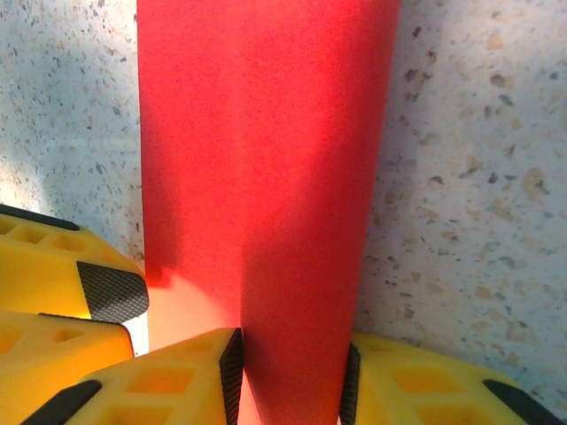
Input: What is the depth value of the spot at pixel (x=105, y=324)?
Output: Maybe 9.1 centimeters.
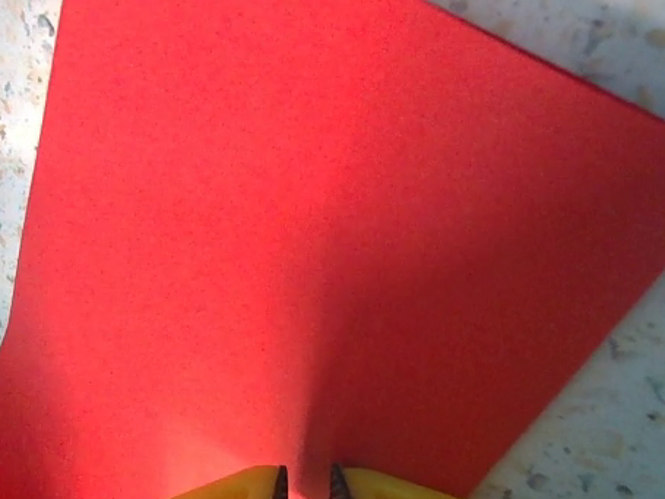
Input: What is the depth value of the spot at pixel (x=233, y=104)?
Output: Maybe 8.4 centimeters.
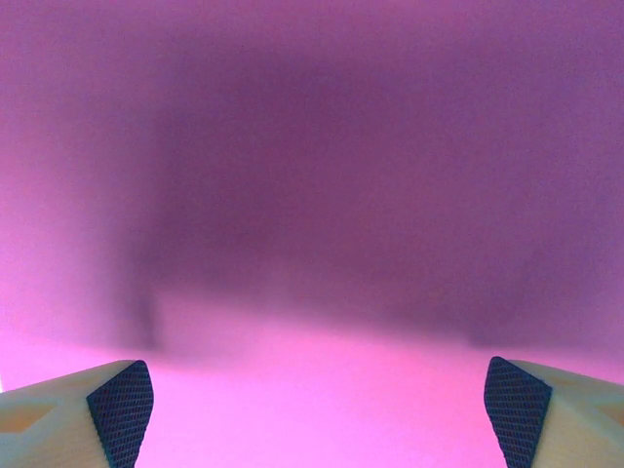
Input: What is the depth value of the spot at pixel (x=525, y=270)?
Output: Maybe 9.8 centimeters.
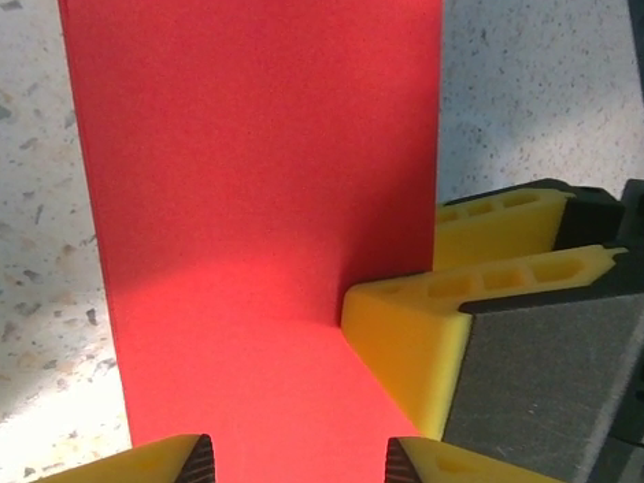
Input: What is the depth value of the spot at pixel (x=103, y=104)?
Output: Maybe 10.1 centimeters.
